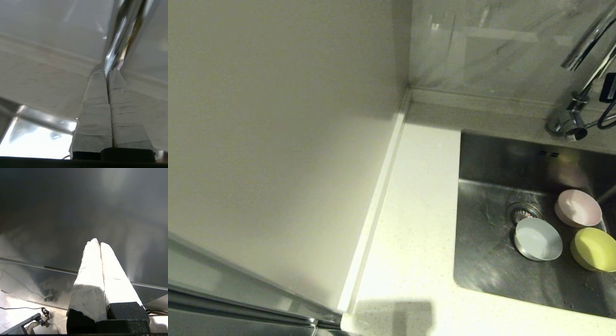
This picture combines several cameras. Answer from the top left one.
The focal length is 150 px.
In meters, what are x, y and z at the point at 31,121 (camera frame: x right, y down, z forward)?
(-0.166, 0.119, 0.482)

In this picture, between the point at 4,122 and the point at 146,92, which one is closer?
the point at 146,92

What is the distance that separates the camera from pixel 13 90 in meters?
0.29

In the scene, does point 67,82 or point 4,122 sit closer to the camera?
point 67,82

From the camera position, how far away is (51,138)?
0.48 meters

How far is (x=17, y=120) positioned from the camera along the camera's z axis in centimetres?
47.7

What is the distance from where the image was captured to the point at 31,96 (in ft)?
0.96

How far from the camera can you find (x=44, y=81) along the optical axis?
1.002 feet

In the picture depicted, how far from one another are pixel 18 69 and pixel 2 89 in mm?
50

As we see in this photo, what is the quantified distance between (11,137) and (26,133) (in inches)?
1.74

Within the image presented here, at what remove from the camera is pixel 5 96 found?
0.952ft

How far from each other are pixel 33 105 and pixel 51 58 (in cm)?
9.8

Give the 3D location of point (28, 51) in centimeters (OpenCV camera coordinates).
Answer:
(-11.2, -6.6, 30.8)

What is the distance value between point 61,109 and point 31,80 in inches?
3.44

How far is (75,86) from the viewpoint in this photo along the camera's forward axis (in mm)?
298

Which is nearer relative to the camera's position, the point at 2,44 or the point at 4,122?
the point at 2,44

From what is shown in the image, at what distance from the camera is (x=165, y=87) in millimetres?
267

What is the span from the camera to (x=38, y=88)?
29.9 centimetres

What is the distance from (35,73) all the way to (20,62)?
0.04 metres

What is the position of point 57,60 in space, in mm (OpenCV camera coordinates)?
(-53, -47, 305)

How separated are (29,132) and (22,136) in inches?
0.88
